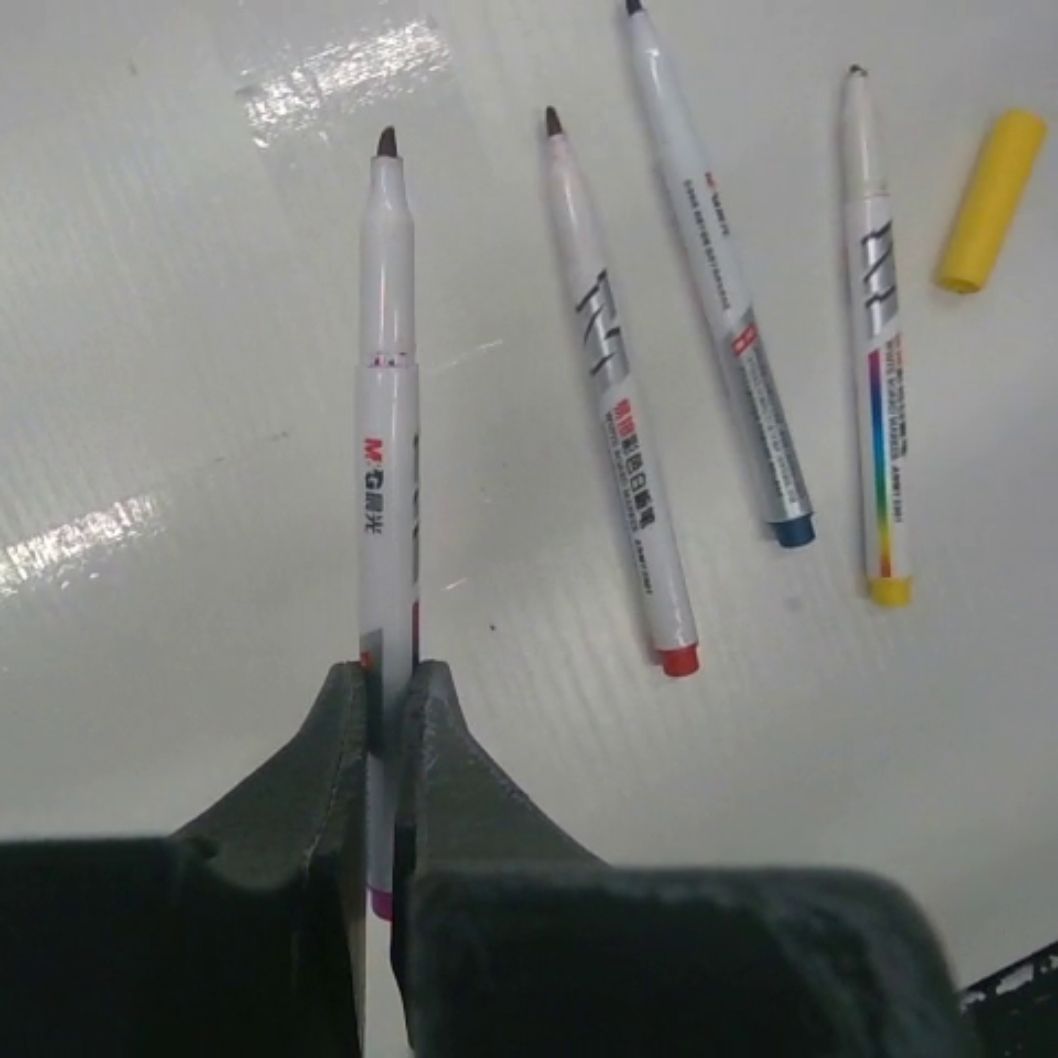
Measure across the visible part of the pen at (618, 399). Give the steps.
Real size ≈ 13.5 cm
Edge pixels: (551, 108), (683, 675)
Apparent size = √((683 - 551)² + (675 - 108)²) = 582 px
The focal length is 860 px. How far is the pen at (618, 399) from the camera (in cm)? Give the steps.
Depth = focal length · real size / apparent size = 860 · 13.5 / 582 = 19.9 cm
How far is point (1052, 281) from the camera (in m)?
0.217
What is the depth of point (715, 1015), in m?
0.031
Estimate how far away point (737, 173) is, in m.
0.201
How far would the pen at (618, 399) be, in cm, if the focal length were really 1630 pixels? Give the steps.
Depth = focal length · real size / apparent size = 1630 · 13.5 / 582 = 37.8 cm
